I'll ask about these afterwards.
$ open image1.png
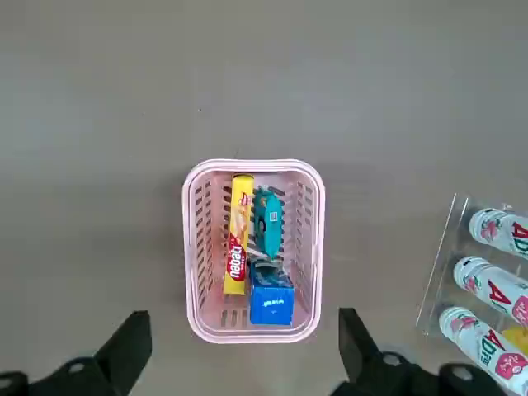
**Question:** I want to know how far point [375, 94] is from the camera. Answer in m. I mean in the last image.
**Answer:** 0.571 m

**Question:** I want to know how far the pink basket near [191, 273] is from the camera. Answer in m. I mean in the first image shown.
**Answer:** 0.462 m

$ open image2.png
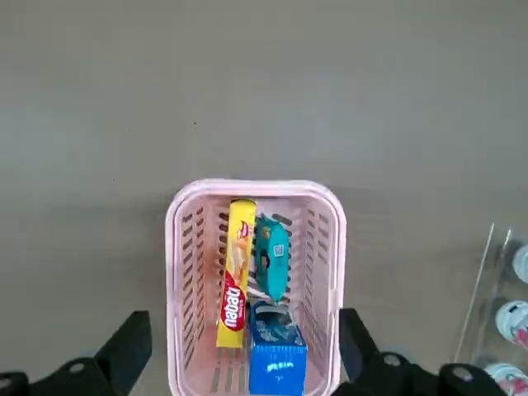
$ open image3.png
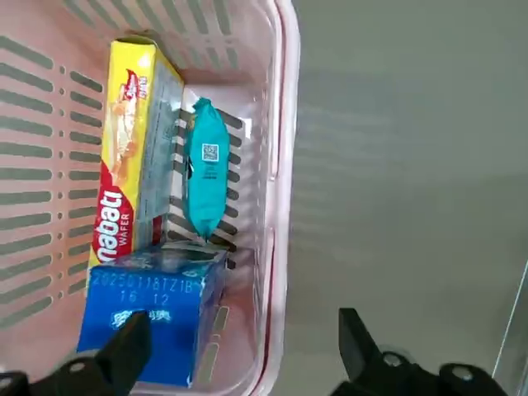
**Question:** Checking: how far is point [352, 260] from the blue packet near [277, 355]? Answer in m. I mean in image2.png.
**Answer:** 0.225 m

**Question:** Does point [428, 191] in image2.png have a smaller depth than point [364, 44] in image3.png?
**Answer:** no

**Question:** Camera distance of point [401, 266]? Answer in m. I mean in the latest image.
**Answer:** 0.334 m

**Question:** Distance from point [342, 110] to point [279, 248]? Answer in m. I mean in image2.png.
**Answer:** 0.230 m

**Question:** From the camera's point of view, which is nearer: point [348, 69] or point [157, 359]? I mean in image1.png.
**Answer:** point [348, 69]

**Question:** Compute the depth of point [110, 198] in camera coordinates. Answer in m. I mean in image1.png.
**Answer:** 0.588 m

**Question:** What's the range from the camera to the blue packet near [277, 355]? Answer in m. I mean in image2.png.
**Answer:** 0.340 m

